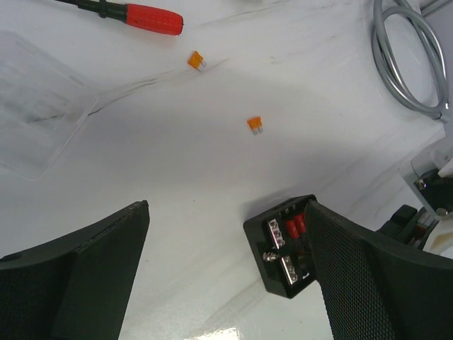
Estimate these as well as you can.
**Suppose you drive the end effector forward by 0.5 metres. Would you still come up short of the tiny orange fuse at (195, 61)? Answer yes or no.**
no

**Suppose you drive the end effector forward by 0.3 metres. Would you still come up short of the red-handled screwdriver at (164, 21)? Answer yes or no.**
no

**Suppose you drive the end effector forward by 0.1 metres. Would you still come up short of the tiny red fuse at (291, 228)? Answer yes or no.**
no

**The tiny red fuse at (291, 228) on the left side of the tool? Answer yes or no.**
no

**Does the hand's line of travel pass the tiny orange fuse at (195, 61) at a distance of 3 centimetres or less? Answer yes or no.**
no

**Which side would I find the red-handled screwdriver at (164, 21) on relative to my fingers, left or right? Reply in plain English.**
The red-handled screwdriver at (164, 21) lies to the gripper's left.

